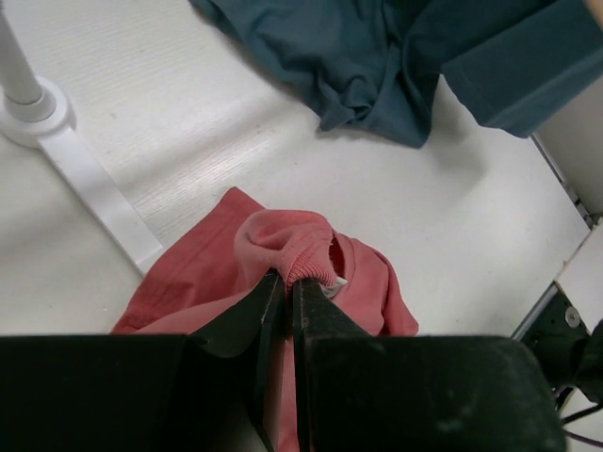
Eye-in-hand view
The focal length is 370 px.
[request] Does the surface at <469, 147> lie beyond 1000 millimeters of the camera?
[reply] No
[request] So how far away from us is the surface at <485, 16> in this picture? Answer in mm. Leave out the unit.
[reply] 383
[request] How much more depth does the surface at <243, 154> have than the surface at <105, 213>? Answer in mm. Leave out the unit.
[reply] 77
